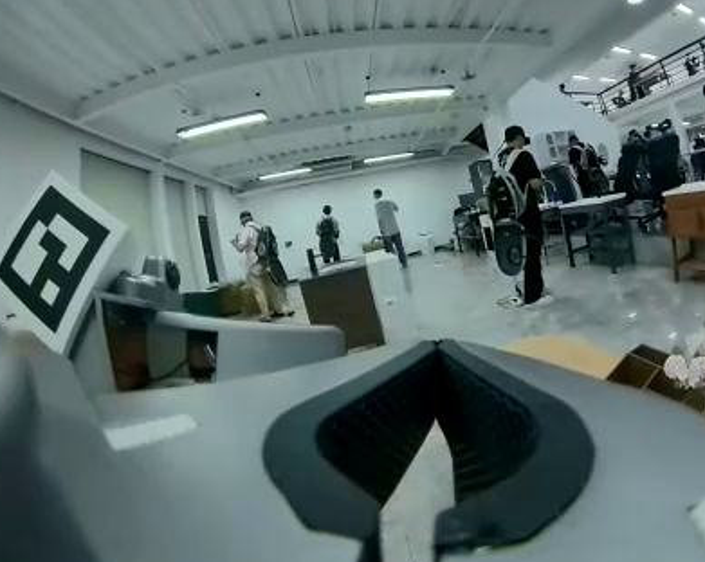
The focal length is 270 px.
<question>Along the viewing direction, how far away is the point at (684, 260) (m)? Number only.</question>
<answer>1.16</answer>
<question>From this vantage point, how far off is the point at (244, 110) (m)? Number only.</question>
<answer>3.19</answer>
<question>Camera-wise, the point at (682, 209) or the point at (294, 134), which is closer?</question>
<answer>point at (682, 209)</answer>
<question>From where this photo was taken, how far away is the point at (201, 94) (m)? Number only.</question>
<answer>2.62</answer>
